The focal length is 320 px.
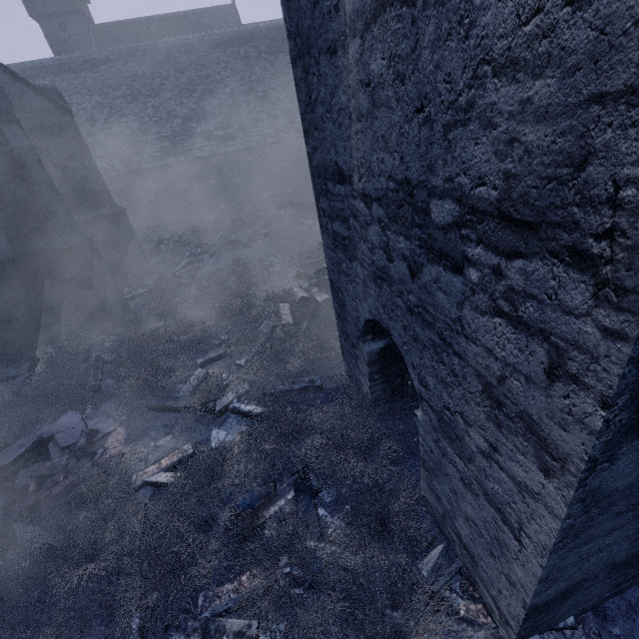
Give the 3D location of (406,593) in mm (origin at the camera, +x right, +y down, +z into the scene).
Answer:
(714, 2240, 2611)

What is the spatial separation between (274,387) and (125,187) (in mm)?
17650

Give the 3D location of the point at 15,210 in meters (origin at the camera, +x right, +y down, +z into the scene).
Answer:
(-5.90, -2.12, 6.20)

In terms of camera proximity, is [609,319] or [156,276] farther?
[156,276]

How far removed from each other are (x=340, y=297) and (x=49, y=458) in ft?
15.7

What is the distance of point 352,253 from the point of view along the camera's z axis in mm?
3074

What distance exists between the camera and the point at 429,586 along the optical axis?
2600 millimetres

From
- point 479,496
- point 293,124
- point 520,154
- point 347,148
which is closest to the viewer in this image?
point 520,154

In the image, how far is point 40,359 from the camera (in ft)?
22.7

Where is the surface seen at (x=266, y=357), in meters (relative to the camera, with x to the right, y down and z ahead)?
(-0.91, 0.65, 5.43)

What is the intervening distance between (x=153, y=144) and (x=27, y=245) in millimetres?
13861

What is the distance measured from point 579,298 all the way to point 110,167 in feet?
69.8

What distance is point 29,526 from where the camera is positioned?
11.9ft

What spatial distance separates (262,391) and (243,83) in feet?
68.9

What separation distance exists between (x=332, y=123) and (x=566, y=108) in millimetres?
2033

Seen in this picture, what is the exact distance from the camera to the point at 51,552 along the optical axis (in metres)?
3.39

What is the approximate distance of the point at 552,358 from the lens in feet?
3.98

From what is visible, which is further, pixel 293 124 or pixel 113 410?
pixel 293 124

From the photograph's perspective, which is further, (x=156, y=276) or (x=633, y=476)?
(x=156, y=276)

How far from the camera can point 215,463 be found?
158 inches

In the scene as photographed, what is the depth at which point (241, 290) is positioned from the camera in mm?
7926

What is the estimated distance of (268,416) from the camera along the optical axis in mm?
4445

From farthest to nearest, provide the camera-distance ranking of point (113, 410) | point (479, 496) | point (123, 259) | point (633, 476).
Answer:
point (123, 259)
point (113, 410)
point (479, 496)
point (633, 476)
